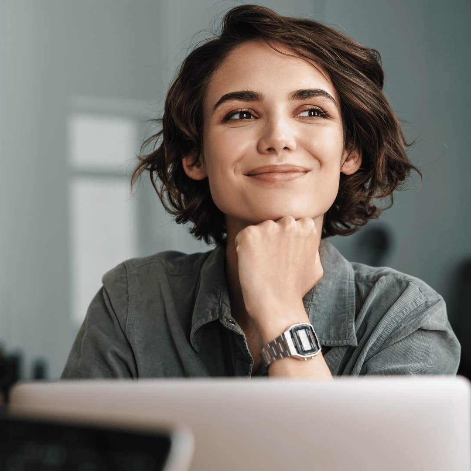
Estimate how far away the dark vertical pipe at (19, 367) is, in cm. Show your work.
Opposite edges: (18, 350), (21, 380)
True size ≈ 13.4 cm
Apparent size = √((21 − 18)² + (380 − 350)²) = 30 px
Focal length ≈ 690 px
Distance from the camera = focal length × true size / apparent size = 690 × 13.4 / 30 = 308.2 cm
